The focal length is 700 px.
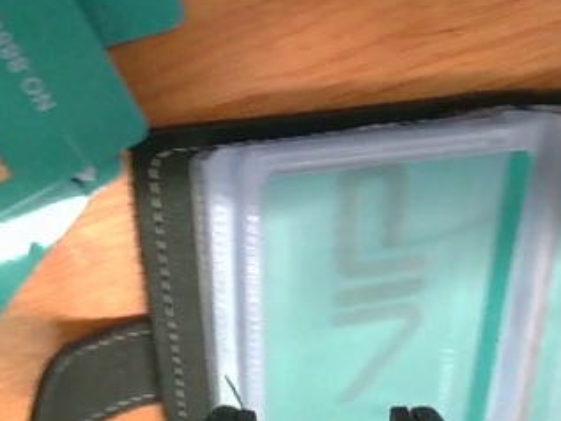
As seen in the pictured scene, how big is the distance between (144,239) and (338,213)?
3.6 cm

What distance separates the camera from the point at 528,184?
13.6cm

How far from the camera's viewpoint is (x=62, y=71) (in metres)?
0.110

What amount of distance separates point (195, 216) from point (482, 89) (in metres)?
0.062

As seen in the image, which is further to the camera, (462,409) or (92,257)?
(462,409)

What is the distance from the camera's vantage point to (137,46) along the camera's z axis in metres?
0.116

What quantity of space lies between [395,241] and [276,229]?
0.024 metres

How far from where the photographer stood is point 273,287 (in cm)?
13.0

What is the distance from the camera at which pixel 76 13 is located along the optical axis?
0.350 ft

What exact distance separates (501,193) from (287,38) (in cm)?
5.2

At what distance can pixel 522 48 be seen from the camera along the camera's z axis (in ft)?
0.442

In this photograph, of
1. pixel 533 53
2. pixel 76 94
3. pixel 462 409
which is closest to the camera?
pixel 76 94

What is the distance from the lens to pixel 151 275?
132 mm

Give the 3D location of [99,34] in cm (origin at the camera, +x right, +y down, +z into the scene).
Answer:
(-2.9, -2.8, 11.1)

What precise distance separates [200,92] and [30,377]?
0.067 m

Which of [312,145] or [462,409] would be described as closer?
[312,145]

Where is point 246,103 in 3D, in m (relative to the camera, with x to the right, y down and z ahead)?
(-0.006, -0.019, 0.125)

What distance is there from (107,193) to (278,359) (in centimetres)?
4.7

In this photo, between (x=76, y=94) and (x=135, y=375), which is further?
(x=135, y=375)

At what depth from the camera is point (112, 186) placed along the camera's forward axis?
12.6cm

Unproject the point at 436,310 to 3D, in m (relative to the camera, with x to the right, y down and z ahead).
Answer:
(0.033, 0.021, 0.144)

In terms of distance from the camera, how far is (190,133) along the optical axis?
0.122 metres

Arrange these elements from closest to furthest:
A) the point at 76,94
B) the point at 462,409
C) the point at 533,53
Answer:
the point at 76,94
the point at 533,53
the point at 462,409
